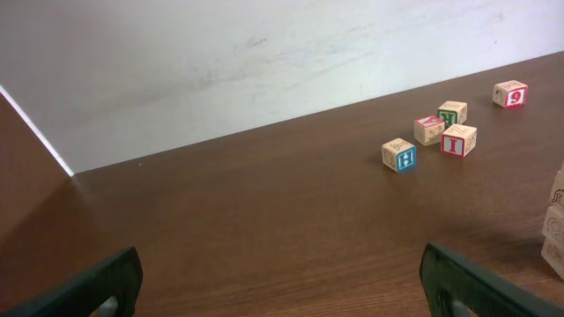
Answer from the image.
Q1. Any idea how wide the block at pixel <398, 150> is?
a: 2.7 cm b: 4.4 cm
A1. b

Q2. What's the camera depth reading for the block at pixel <398, 150>?
a: 37.3 cm b: 22.5 cm
A2. a

